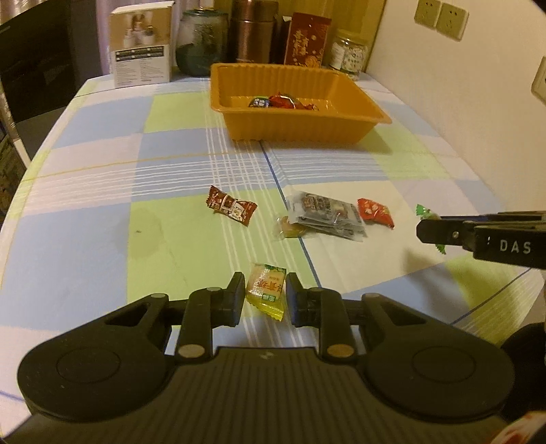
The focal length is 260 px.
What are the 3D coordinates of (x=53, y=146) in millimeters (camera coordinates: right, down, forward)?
(-358, -116, 305)

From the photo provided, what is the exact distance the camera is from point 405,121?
0.50 metres

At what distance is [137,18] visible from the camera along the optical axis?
34.0cm

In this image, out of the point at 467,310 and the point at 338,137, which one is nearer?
the point at 467,310

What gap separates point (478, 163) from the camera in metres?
0.41

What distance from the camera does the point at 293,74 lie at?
1.461 ft

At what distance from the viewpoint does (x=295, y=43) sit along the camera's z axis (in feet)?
1.69

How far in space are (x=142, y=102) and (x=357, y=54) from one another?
1.794 ft

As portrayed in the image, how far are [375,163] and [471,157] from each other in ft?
0.99

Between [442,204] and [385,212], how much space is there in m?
0.15

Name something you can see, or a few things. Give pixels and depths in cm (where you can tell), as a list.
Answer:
- brown-red candy [230,204]: 26.7 cm
- red box [307,39]: 51.1 cm
- clear-wrapped yellow sweet [290,231]
- yellow-green wrapped candy [265,289]: 15.1 cm
- clear jar [349,55]
- red candy [375,212]: 27.4 cm

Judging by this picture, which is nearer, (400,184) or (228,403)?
(228,403)

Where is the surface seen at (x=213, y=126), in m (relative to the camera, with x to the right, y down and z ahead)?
(-0.084, -0.139, 0.377)

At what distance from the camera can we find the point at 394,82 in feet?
2.00

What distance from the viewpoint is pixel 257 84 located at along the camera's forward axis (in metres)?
0.45

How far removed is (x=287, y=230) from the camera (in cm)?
25.6

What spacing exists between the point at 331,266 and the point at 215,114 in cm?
31.1

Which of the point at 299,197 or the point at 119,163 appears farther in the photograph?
the point at 119,163
